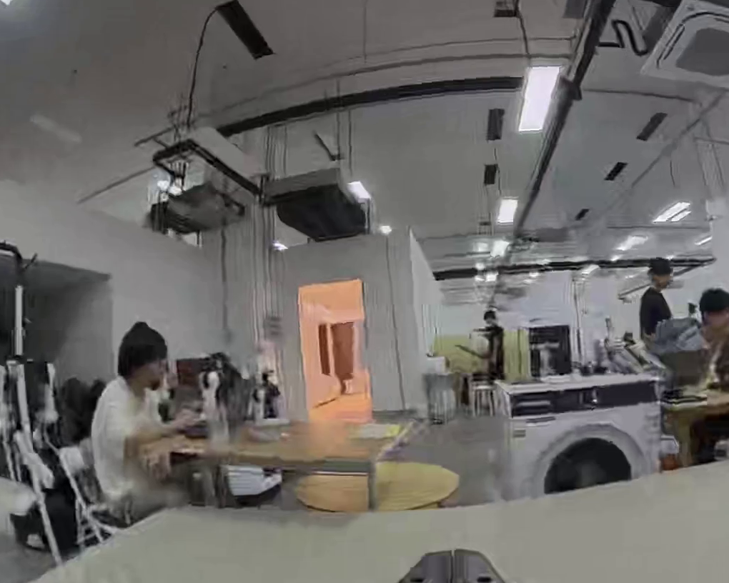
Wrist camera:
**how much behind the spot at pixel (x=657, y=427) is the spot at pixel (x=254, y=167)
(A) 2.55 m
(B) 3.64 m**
B

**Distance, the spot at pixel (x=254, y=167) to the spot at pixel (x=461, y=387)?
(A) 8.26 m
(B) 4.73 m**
B

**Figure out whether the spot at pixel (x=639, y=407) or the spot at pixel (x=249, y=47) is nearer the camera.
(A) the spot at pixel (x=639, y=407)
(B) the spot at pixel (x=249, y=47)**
A

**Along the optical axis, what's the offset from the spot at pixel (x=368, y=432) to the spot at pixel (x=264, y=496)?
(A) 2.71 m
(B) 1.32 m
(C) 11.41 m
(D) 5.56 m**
B

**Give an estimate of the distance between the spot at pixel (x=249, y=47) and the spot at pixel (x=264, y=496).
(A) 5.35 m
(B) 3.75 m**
A

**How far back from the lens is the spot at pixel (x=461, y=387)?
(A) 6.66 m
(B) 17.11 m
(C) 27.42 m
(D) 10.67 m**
A

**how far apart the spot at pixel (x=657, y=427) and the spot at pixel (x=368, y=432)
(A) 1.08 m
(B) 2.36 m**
A

